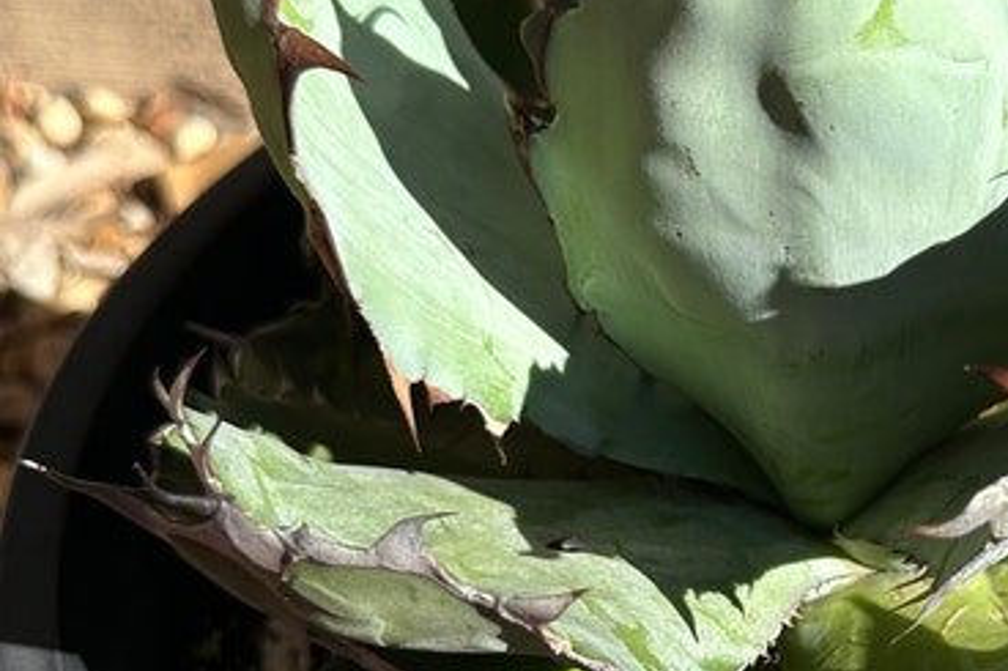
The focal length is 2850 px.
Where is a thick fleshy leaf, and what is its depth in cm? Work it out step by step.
Pixel: (494, 560)
Opposite edges: (105, 494), (850, 576)
Size in the image = √((850 − 105)² + (576 − 494)²) = 749 px
True size ≈ 13.0 cm
Depth = focal length × true size ÷ size in the image = 2850 × 13.0 ÷ 749 = 49.5 cm
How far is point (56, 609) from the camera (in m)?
0.582
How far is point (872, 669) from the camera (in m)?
0.534
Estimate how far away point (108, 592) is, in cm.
60.0
